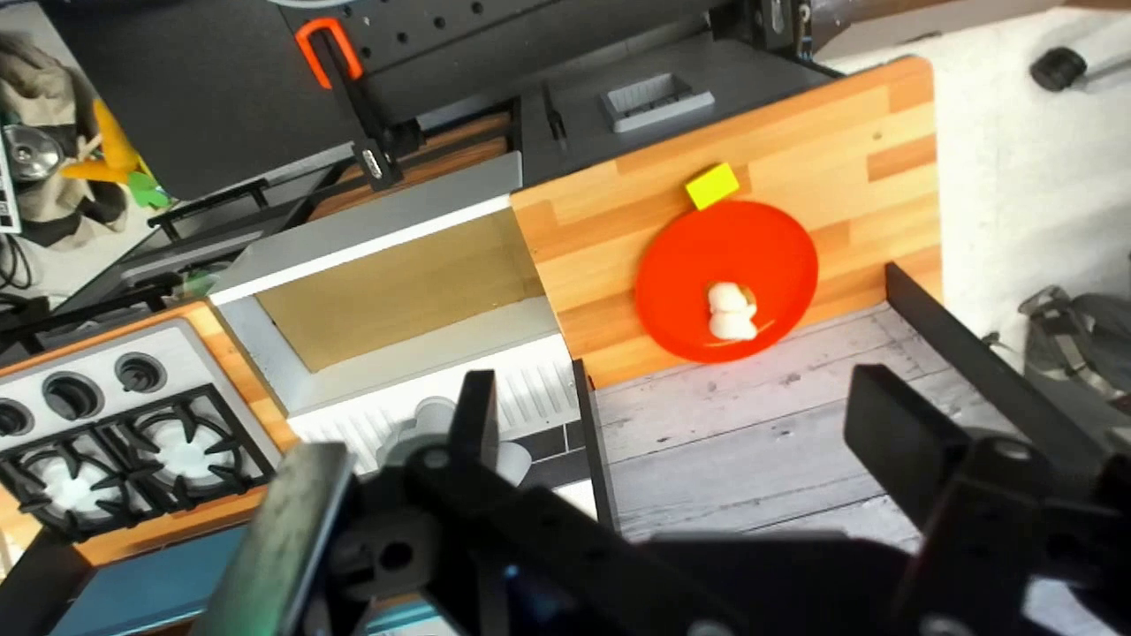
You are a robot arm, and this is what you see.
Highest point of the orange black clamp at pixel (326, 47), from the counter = 0.165 m.
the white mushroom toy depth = 0.628 m.
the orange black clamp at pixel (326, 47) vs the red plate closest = The orange black clamp.
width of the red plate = 0.179 m.
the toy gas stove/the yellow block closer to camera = The yellow block.
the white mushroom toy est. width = 0.043 m.
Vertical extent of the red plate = 0.025 m.
